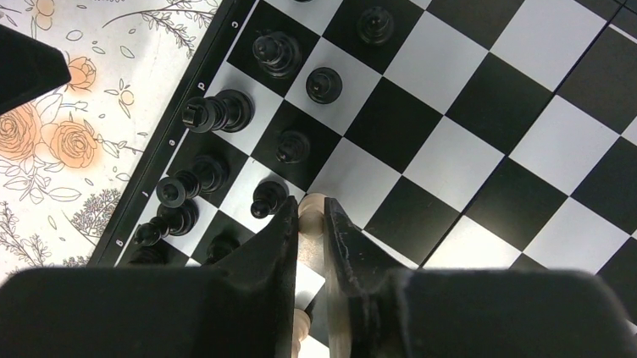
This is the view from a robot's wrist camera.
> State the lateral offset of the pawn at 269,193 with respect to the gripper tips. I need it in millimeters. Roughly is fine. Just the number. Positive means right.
-20
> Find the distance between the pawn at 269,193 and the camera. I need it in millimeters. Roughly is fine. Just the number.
169
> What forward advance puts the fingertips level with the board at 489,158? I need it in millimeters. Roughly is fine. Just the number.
20
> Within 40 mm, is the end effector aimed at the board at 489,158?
No.
